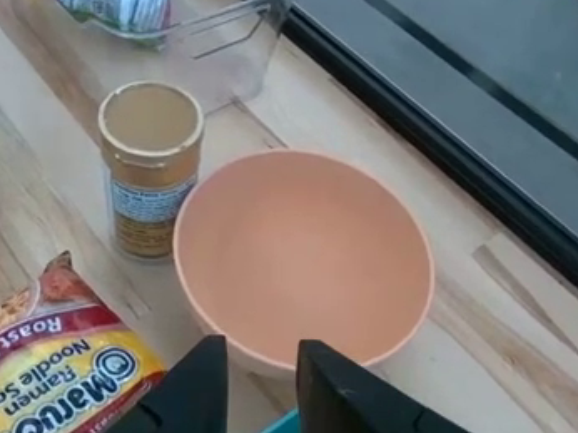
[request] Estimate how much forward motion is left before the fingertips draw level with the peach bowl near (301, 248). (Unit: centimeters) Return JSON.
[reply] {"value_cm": 26}
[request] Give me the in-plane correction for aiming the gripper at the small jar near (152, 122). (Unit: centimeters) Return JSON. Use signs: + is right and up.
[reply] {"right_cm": -5, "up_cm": 2}
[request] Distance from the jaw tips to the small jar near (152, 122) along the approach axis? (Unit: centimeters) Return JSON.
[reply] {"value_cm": 22}
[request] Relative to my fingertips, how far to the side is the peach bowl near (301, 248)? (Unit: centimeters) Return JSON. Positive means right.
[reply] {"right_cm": 5}
